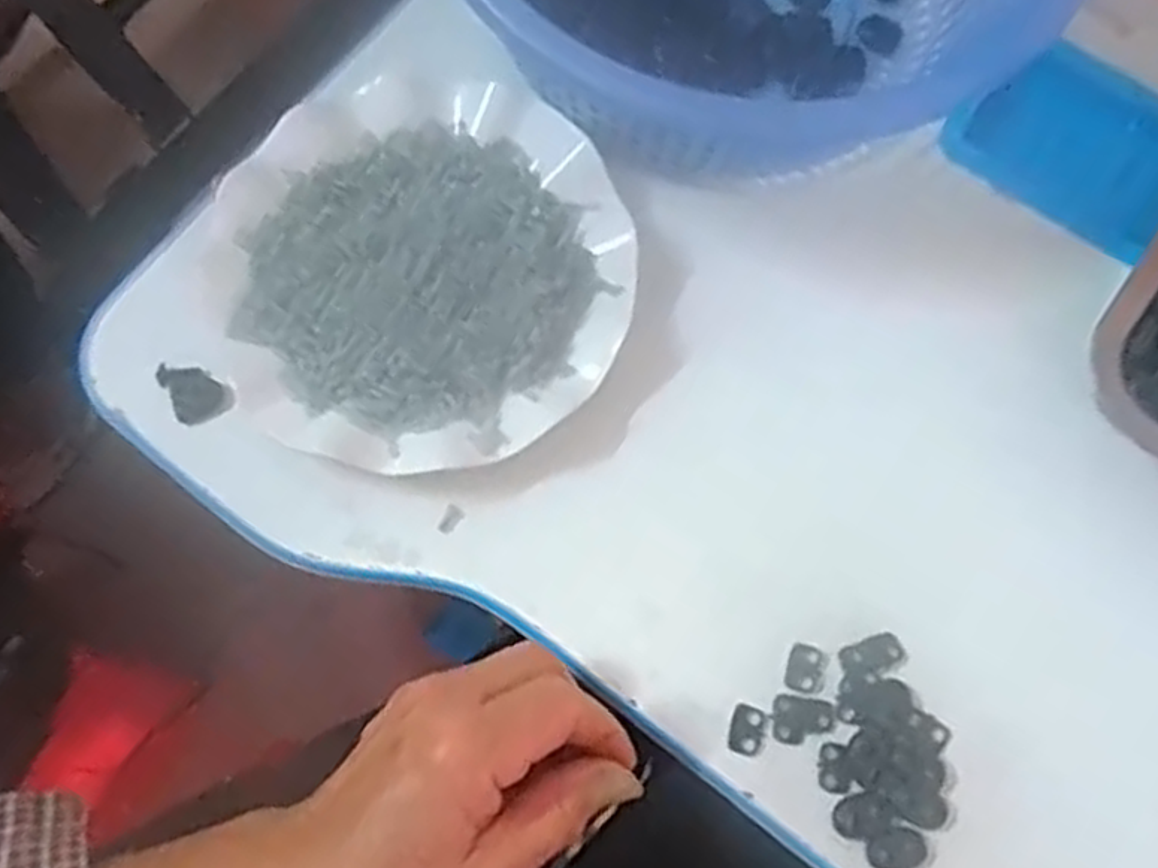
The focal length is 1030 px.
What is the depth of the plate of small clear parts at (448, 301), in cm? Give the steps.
Endpoints: (207, 278), (635, 278)
Real size ≈ 18.7 cm
Size in pixels = 635 − 207 = 428 px
Distance from the camera = focal length × real size / size in pixels = 1030 × 18.7 / 428 = 45.0 cm
